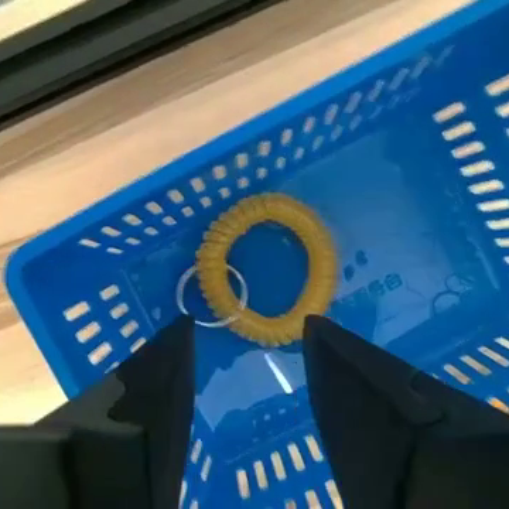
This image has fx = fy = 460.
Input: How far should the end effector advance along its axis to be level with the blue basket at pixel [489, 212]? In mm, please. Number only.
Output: 57
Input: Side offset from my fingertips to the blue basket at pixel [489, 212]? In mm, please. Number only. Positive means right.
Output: +86
